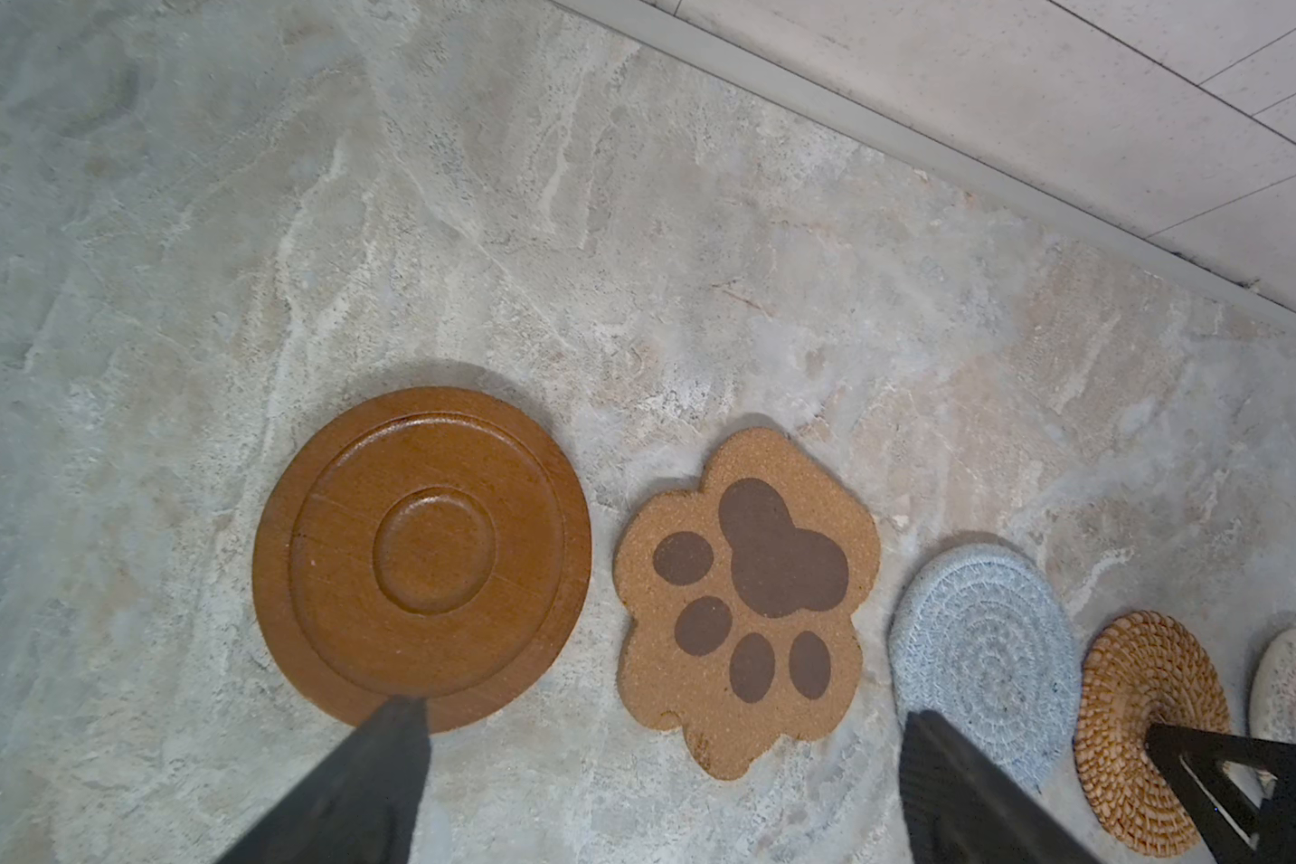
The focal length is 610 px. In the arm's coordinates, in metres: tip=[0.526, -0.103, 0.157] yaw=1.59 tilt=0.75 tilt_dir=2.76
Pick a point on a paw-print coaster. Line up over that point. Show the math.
Paw-print coaster: at (745, 561)
Where the gripper would land: (547, 596)
Error right in the picture ≈ 0.081 m
Error up in the picture ≈ 0.008 m
Picture right, in the arm's axes = (cos(yaw), sin(yaw)) = (cos(1.59), sin(1.59)) = (-0.019, 1.000)
Picture up, in the arm's axes = (-sin(yaw), cos(yaw)) = (-1.000, -0.019)
Move = error right × picture right + error up × picture up = 0.081 × (-0.019, 1.000) + 0.008 × (-1.000, -0.019) = (-0.010, 0.081) m
Goal = tip + move = (0.526, -0.103) + (-0.010, 0.081) = (0.516, -0.022) m
Length of the move = √((-0.010)² + 0.081²) = 0.082 m
Lined up to begin with (within 0.02 m)? 0.082 ≥ 0.02, so no
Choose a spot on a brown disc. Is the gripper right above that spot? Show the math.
Brown disc: at (426, 527)
Where the gripper would land: (547, 596)
Error right in the picture ≈ -0.043 m
Error up in the picture ≈ 0.024 m
Picture right, in the arm's axes = (cos(yaw), sin(yaw)) = (cos(1.59), sin(1.59)) = (-0.019, 1.000)
Picture up, in the arm's axes = (-sin(yaw), cos(yaw)) = (-1.000, -0.019)
Move = error right × picture right + error up × picture up = -0.043 × (-0.019, 1.000) + 0.024 × (-1.000, -0.019) = (-0.023, -0.043) m
Goal = tip + move = (0.526, -0.103) + (-0.023, -0.043) = (0.503, -0.146) m
Length of the move = √((-0.023)² + (-0.043)²) = 0.049 m
Lined up (within 0.02 m)? 0.049 ≥ 0.02, so no
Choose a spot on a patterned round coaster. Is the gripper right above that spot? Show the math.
Patterned round coaster: at (980, 640)
Where the gripper would land: (547, 596)
Error right in the picture ≈ 0.200 m
Error up in the picture ≈ -0.029 m
Picture right, in the arm's axes = (cos(yaw), sin(yaw)) = (cos(1.59), sin(1.59)) = (-0.019, 1.000)
Picture up, in the arm's axes = (-sin(yaw), cos(yaw)) = (-1.000, -0.019)
Move = error right × picture right + error up × picture up = 0.200 × (-0.019, 1.000) + (-0.029) × (-1.000, -0.019) = (0.025, 0.201) m
Goal = tip + move = (0.526, -0.103) + (0.025, 0.201) = (0.551, 0.098) m
Length of the move = √(0.025² + 0.201²) = 0.203 m
Lined up (within 0.02 m)? 0.203 ≥ 0.02, so no
